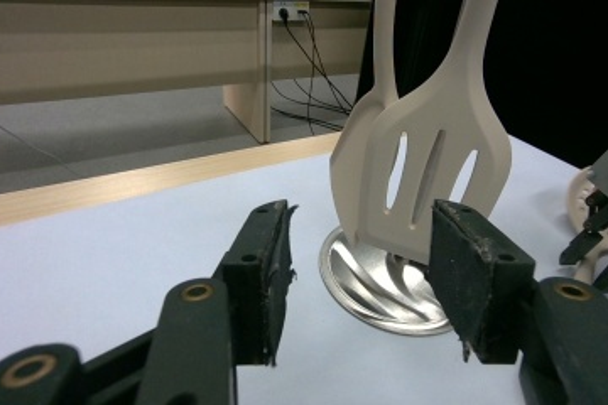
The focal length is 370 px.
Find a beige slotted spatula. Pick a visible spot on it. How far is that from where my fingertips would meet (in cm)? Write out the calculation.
Where the fingertips would meet: at (364, 223), depth ≈ 11.2 cm
Beige slotted spatula: at (443, 117), depth ≈ 19.0 cm
Forward = object depth − fingertip depth = 19.0 − 11.2 = 7.8 cm
Right of the fingertips ≈ 4.9 cm
Down from the fingertips ≈ -5.1 cm
Total distance = √(forward² + right² + down²) = √(7.8² + 4.9² + (-5.1)²) = 10.5 cm
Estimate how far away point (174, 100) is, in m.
2.065
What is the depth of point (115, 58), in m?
1.255
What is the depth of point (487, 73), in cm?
127.2
